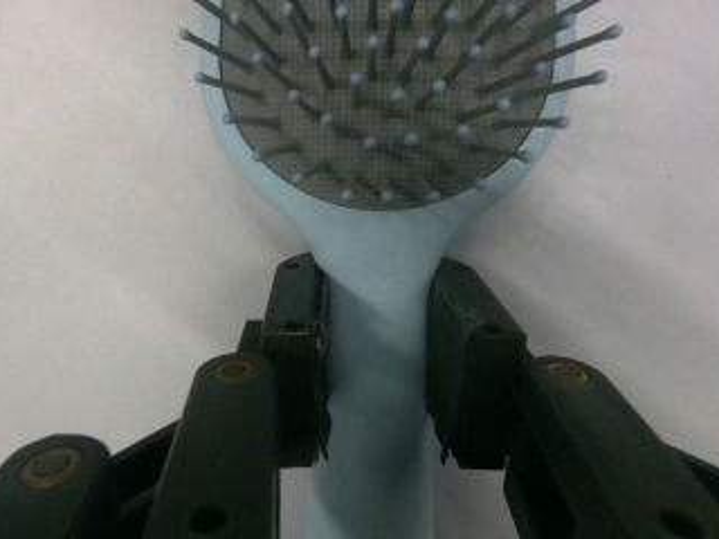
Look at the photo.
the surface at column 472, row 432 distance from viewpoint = 7.5 cm.
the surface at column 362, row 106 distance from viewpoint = 7.6 cm.
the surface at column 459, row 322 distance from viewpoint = 7.4 cm.
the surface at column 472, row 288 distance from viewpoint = 8.2 cm.
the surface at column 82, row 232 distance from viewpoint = 10.3 cm.
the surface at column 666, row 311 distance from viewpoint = 11.9 cm.
